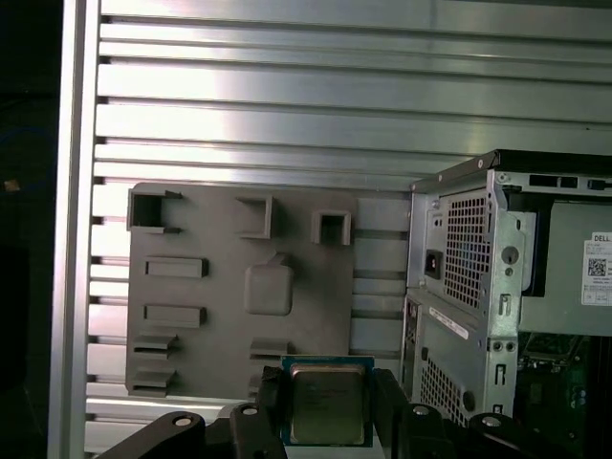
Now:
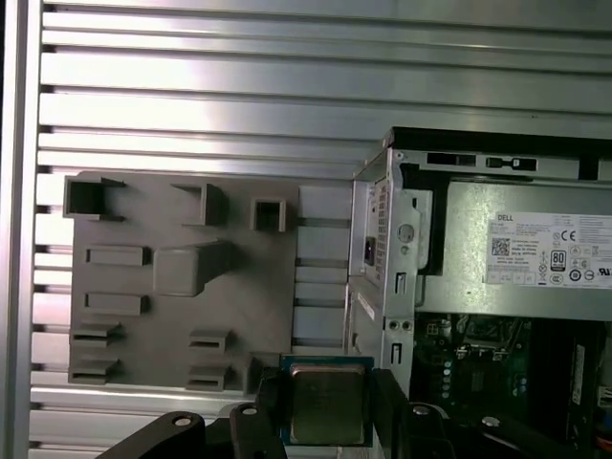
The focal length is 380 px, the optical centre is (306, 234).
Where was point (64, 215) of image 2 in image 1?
[127, 228]
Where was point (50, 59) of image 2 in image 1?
[106, 71]
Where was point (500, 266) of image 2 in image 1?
[596, 286]
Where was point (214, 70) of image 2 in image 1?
[271, 81]
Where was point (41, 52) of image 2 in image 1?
[98, 63]
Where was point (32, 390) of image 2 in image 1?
[88, 401]
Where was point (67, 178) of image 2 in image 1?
[130, 191]
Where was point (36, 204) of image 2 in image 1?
[92, 215]
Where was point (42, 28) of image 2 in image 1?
[99, 39]
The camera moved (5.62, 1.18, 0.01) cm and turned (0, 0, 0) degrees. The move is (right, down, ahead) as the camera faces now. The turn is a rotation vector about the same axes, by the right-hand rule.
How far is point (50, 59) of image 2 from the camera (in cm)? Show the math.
In image 1: (106, 71)
Lens distortion: small
Corrected for the turn = (106, 71) rotated by (0, 0, 0) degrees = (106, 71)
Parallax in x = 106 − 50 = 56 px
Pixels from centre = 106 − 306 = -200 px
Depth = (focal length × move right − pixels from centre × move ahead) ÷ parallax = (380 × 5.62 − (-200) × 0.01) ÷ 56 = (2135.6 − (-2)) ÷ 56 = 2137.6 ÷ 56 = 38.2 cm
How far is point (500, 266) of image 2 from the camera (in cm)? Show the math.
In image 1: (596, 286)
Lens distortion: small
Corrected for the turn = (596, 286) rotated by (0, 0, 0) degrees = (596, 286)
Parallax in x = 596 − 500 = 96 px
Pixels from centre = 596 − 306 = 290 px
Depth = (focal length × move right − pixels from centre × move ahead) ÷ parallax = (380 × 5.62 − 290 × 0.01) ÷ 96 = (2135.6 − 2.9) ÷ 96 = 2132.7 ÷ 96 = 22.2 cm
